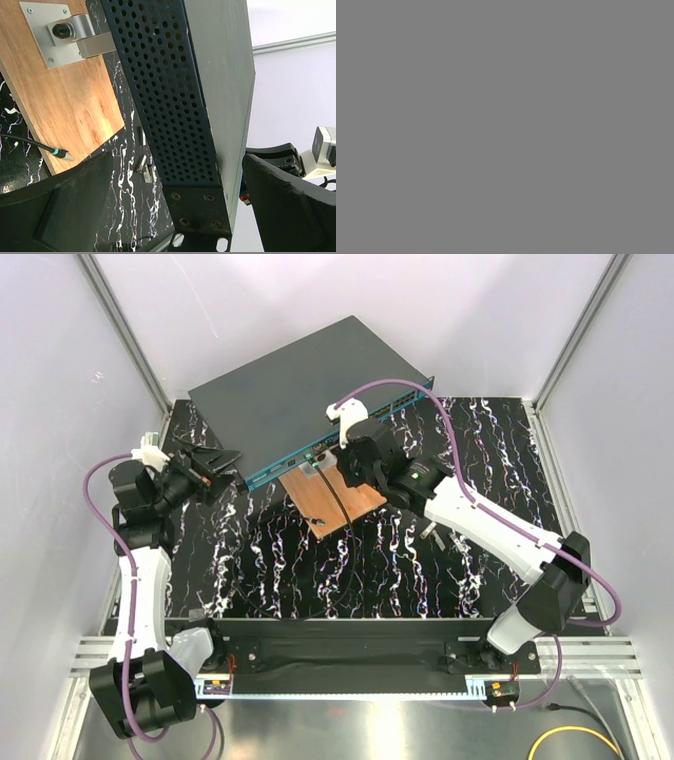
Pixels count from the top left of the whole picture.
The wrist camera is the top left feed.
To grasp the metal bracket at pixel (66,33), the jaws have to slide left.
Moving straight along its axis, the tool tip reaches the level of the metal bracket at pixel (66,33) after 10 inches.
